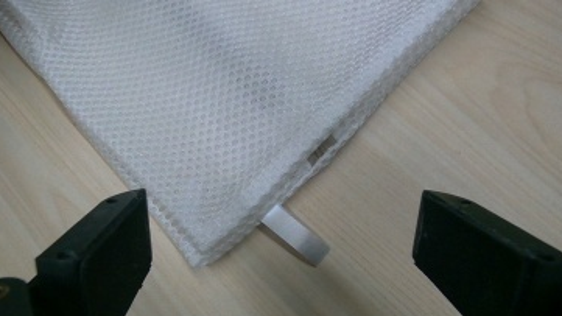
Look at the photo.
> Along the viewing direction, how far away is the white cloth at (207,87) (cm)?
~17.0 cm
> Do you know how wide the small tag at (282,223) is (cm)?
~1.1 cm
> Compute the real length of the small tag at (282,223). (in cm)
~3.0 cm
> For this image, determine the depth of the small tag at (282,223). (in cm)
~15.2 cm
